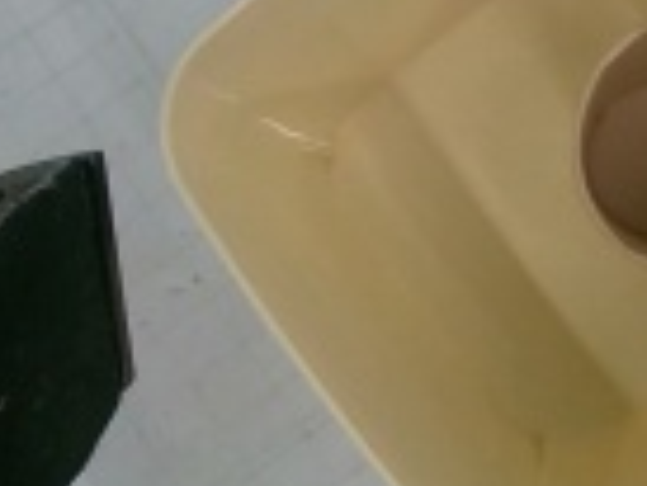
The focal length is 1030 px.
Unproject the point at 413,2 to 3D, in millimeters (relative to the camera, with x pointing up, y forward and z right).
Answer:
(71, 299, 27)

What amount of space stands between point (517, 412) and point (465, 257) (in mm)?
56

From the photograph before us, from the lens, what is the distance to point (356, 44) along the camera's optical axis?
30.1 cm

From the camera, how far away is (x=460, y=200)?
0.353m

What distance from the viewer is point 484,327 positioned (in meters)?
0.352

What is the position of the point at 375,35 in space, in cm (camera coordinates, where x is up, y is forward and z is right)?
(6.2, 30.3, 1.6)

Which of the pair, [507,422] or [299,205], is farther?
[507,422]

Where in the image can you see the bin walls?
(446, 360)

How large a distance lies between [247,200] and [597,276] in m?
0.141

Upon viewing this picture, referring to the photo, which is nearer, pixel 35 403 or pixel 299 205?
pixel 35 403

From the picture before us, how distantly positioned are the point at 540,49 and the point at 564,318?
0.307 ft

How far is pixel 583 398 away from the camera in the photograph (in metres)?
0.346

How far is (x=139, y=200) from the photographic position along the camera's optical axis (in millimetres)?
378

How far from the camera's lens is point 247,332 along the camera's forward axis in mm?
370

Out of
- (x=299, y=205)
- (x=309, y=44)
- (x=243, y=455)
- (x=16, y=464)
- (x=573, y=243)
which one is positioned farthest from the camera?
(x=243, y=455)

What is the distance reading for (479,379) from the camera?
35.1 cm

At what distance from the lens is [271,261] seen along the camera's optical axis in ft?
0.816

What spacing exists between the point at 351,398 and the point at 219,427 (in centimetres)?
14.8
